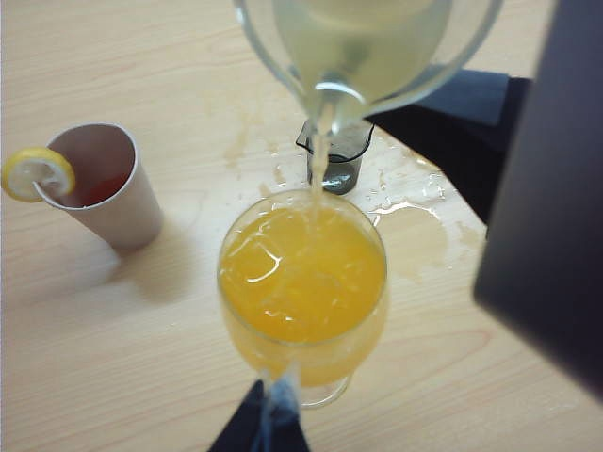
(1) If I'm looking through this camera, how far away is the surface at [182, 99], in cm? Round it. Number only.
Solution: 46
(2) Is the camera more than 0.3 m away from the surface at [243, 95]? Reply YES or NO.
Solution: YES
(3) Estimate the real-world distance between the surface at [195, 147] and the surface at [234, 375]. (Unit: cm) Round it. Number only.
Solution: 23
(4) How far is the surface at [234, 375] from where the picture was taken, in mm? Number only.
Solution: 331
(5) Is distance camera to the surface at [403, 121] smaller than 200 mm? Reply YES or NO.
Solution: YES
